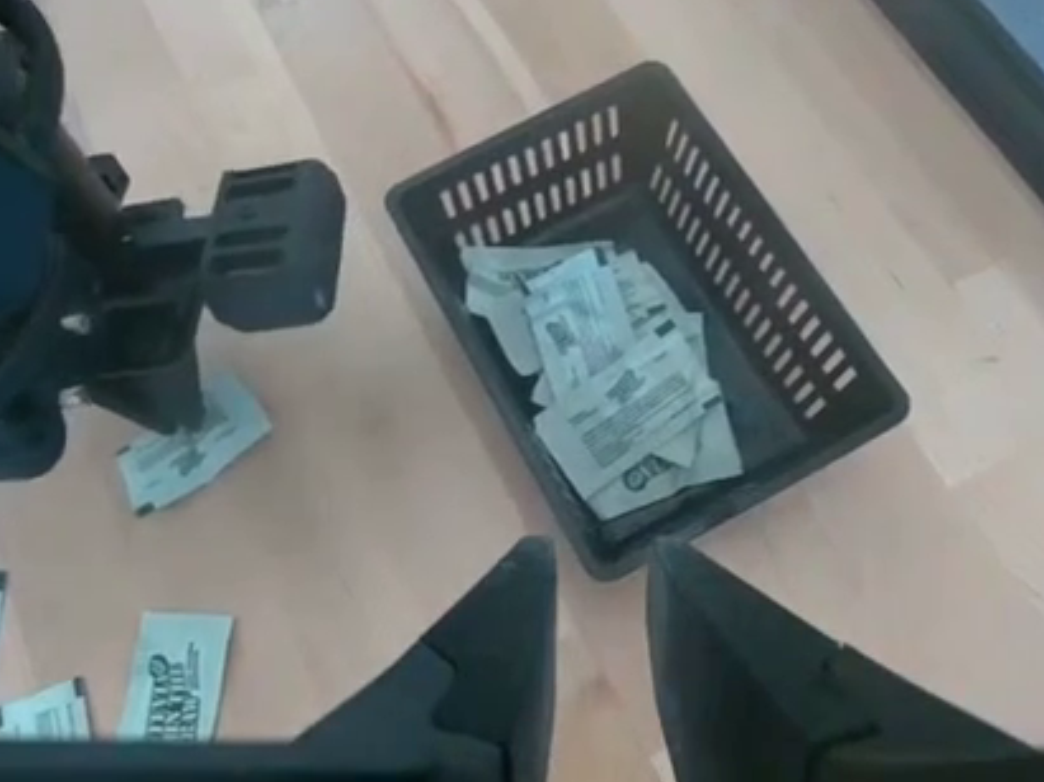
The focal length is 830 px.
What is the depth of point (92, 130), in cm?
37.3
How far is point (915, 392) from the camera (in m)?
0.309
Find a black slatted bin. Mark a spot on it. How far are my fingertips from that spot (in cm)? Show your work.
Where the fingertips would meet: pixel (595, 587), depth ≈ 10.9 cm
Black slatted bin: pixel (610, 168), depth ≈ 32.6 cm
Ahead = object depth − fingertip depth = 32.6 − 10.9 = 21.7 cm
Right of the fingertips ≈ 2.7 cm
Down from the fingertips ≈ -12.8 cm
Straight-line distance = √(ahead² + right² + down²) = √(21.7² + 2.7² + (-12.8)²) = 25.3 cm
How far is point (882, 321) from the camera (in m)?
0.317
